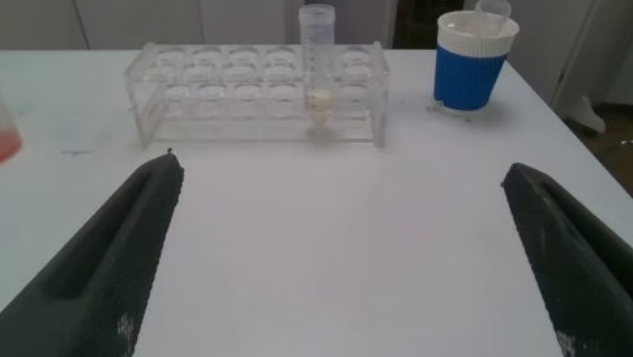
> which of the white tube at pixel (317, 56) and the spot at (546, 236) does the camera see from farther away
The white tube at pixel (317, 56).
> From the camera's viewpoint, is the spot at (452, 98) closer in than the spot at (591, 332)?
No.
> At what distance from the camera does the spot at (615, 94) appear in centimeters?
185.4 cm.
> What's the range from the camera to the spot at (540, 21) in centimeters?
147.0 cm.
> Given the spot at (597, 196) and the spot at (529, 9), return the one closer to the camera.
The spot at (597, 196).
